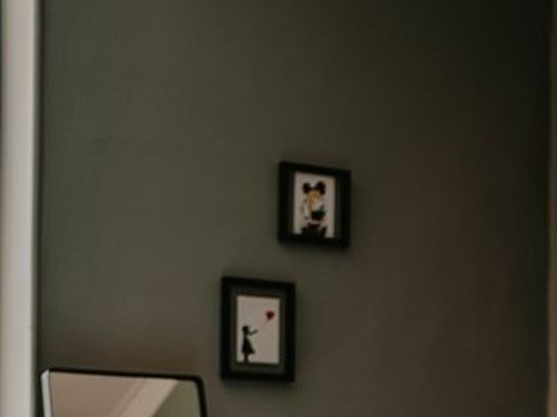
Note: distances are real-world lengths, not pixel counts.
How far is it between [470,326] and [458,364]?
4.6 inches

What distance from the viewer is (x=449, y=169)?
4.53 m

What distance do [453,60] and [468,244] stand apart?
546 millimetres

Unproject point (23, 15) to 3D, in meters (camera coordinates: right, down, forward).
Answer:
(-0.64, -0.49, 3.98)

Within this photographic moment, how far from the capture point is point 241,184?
4.17 m

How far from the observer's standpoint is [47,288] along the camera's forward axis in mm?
3859

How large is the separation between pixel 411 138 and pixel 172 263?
2.83 feet

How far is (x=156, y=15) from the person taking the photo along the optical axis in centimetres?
412

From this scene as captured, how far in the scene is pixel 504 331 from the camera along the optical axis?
454 cm

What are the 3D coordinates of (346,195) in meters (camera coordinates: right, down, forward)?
(0.19, -0.04, 4.31)

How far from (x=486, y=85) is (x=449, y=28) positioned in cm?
21

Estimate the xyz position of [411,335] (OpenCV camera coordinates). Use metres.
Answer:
(0.38, 0.36, 4.39)

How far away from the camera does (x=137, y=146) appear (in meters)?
4.04

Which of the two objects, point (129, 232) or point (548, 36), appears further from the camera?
point (548, 36)

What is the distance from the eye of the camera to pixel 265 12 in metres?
4.28

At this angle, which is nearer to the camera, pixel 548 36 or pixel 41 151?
pixel 41 151

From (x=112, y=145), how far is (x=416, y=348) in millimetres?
1064

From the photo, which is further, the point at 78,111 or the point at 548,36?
the point at 548,36

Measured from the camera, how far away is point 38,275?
3844 mm

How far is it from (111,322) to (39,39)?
0.73 meters

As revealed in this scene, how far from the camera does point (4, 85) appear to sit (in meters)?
4.03
